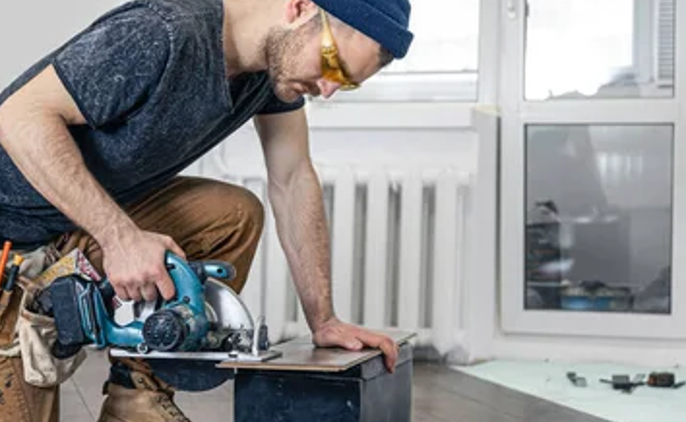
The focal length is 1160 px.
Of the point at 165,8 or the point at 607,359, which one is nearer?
the point at 165,8

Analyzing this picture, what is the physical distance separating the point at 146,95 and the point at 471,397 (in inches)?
64.2

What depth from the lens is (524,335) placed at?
4.20 m

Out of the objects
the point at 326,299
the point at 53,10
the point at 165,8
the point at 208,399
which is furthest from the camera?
the point at 53,10

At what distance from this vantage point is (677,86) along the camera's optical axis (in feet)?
13.4

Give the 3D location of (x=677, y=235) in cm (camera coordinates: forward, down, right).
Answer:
(409, 8, 117)

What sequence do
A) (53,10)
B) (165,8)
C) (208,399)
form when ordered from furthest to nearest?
(53,10), (208,399), (165,8)

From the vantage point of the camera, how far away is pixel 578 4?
4.21 m

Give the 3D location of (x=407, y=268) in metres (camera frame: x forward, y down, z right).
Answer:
(4.01, 0.20, 0.22)

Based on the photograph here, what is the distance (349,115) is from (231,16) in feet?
7.09

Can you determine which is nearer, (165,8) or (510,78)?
(165,8)

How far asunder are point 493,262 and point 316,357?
88.7 inches

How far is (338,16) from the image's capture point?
6.19 ft

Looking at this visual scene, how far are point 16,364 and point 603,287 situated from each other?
2633 mm

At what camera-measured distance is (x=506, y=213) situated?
4.21 meters

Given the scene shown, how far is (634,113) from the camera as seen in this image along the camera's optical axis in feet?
13.5

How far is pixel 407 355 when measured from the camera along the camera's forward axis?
7.51 ft

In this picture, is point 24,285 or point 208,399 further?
point 208,399

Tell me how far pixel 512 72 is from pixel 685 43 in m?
0.60

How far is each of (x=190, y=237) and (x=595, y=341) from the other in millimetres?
2273

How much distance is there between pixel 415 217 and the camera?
3999mm

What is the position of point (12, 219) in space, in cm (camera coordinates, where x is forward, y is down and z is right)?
(207, 2, -60)

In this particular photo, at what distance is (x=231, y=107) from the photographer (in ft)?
6.58
